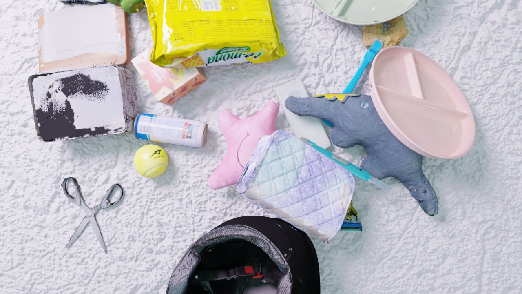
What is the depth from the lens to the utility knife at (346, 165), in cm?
69.8
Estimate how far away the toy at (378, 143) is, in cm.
69.1
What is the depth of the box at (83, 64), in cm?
72.1
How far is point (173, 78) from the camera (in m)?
0.676
